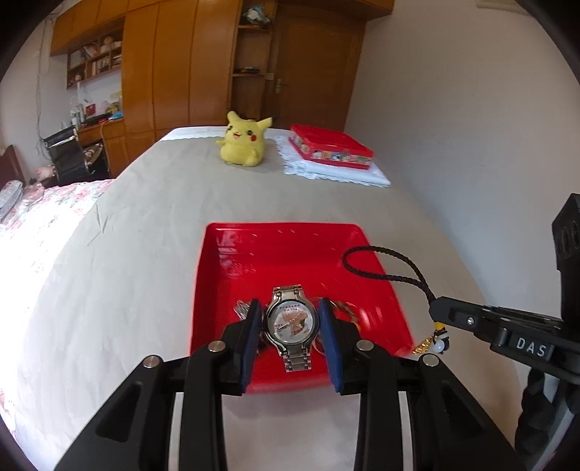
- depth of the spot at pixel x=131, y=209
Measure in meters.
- 0.411 m
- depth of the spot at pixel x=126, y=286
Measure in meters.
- 0.281 m
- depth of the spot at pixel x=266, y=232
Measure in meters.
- 0.347 m
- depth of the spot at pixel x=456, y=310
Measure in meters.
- 0.125 m
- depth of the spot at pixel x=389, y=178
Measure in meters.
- 0.747 m
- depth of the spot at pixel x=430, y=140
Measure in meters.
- 1.096 m
